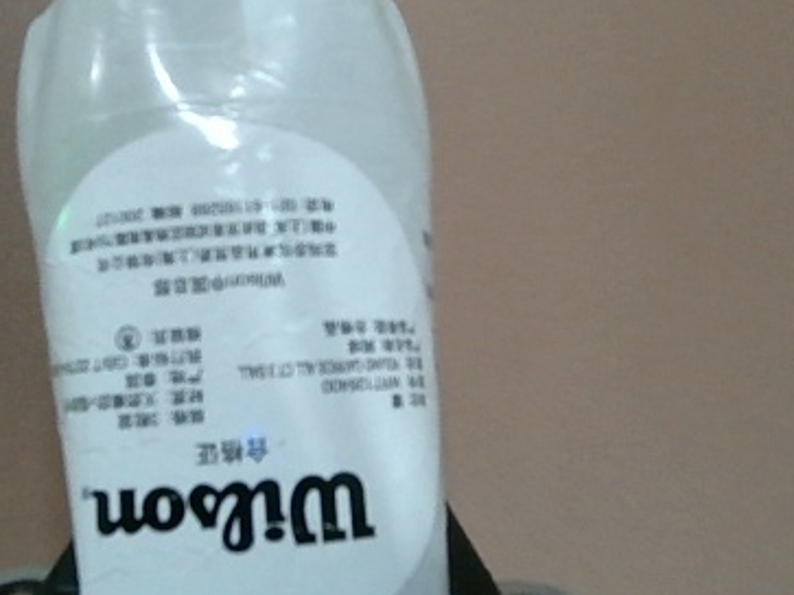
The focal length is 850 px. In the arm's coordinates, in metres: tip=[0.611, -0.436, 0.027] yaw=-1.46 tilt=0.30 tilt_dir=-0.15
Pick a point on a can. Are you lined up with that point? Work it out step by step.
Can: at (237, 346)
Where the gripper would land: (279, 566)
Offset right in the picture ≈ -0.007 m
Offset up in the picture ≈ 0.038 m
Picture right, in the arm's axes = (cos(yaw), sin(yaw)) = (cos(-1.46), sin(-1.46)) = (0.111, -0.994)
Picture up, in the arm's axes = (-sin(yaw), cos(yaw)) = (0.994, 0.111)
Move = offset right * picture right + offset up * picture up = -0.007 * (0.111, -0.994) + 0.038 * (0.994, 0.111) = (0.037, 0.011) m
Target = tip + move = (0.611, -0.436) + (0.037, 0.011) = (0.648, -0.425) m
Length of the move = sqrt(0.037^2 + 0.011^2) = 0.039 m
Lined up (within 0.02 m)? 0.039 >= 0.02, so no
